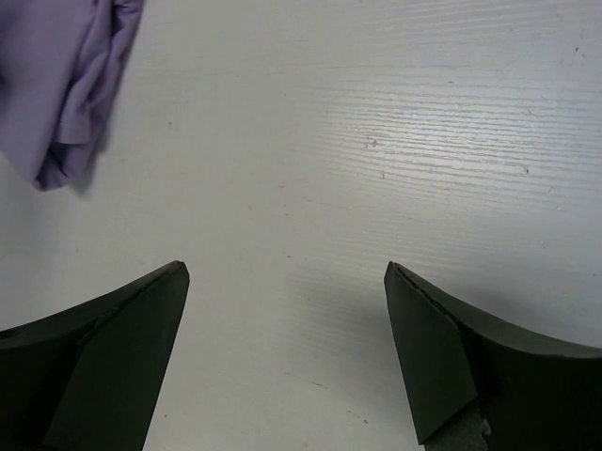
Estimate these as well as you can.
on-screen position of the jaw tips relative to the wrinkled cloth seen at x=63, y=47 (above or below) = below
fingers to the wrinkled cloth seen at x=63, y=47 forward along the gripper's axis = 25.8 cm
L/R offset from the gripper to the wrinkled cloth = 21.3 cm left
